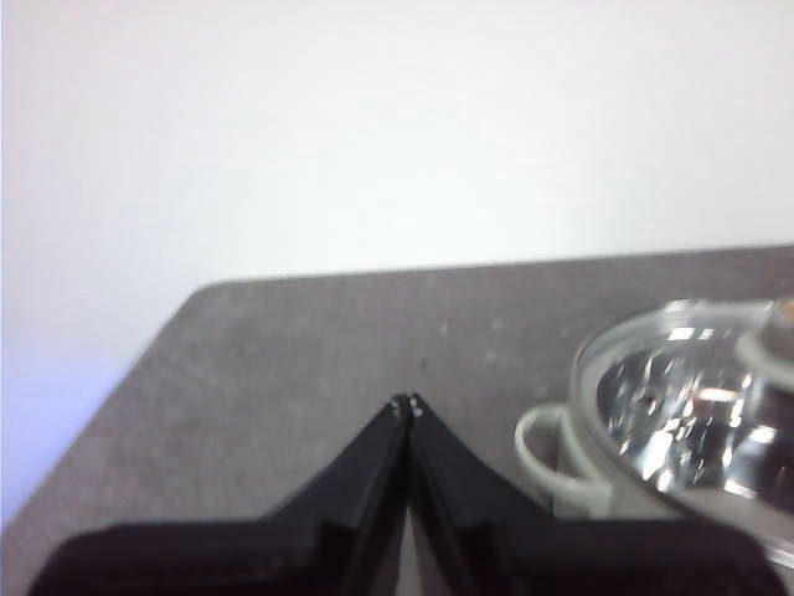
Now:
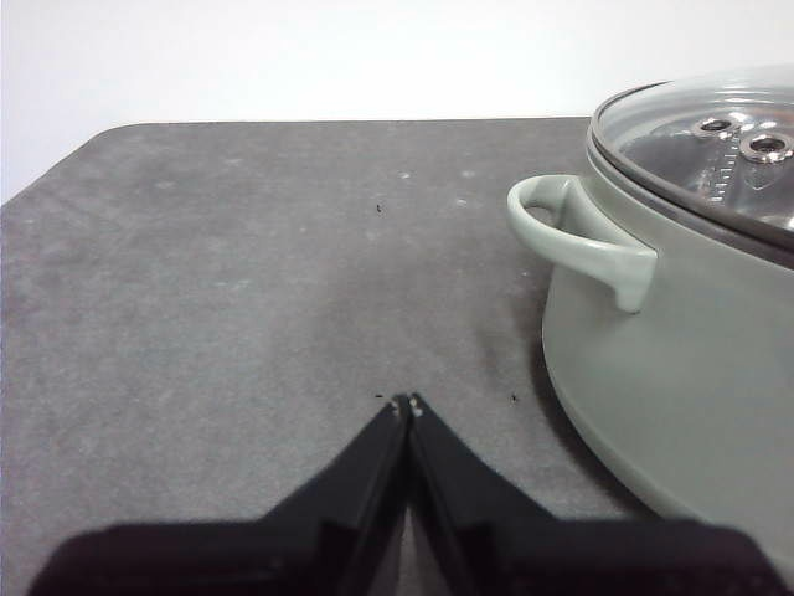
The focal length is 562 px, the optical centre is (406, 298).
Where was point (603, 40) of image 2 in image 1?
[609, 196]
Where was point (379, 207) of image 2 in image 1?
[423, 364]
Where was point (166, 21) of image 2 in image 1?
[249, 204]
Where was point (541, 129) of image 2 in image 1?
[560, 273]
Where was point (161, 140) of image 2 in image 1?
[244, 299]
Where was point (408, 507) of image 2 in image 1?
on the gripper
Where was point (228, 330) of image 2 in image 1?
hidden
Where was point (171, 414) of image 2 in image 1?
hidden
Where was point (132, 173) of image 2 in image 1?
[224, 335]
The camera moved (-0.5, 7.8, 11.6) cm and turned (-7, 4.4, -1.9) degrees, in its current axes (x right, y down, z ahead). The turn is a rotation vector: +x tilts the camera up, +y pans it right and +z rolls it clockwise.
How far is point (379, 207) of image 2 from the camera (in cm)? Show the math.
Match in image 1: (423, 364)
Lens distortion: small
Without the rotation = (423, 364) rotated by (7, -4.4, 1.9) degrees = (379, 295)
Parallax in y = 295 - 207 = 88 px
Pixels from centre = 295 - 298 = -3 px
Depth = (focal length × move down - pixels from centre × move ahead) / parallax = (562 × 7.8 - (-3) × 11.6) / 88 = (4383.6 - (-34.8)) / 88 = 4418.4 / 88 = 50.2 cm
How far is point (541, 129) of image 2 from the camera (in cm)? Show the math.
Match in image 1: (560, 273)
Lens distortion: small
Without the rotation = (560, 273) rotated by (7, -4.4, 1.9) degrees = (518, 209)
Parallax in y = 209 - 129 = 80 px
Pixels from centre = 209 - 298 = -89 px
Depth = (focal length × move down - pixels from centre × move ahead) / parallax = (562 × 7.8 - (-89) × 11.6) / 80 = (4383.6 - (-1032.4)) / 80 = 5416 / 80 = 67.7 cm
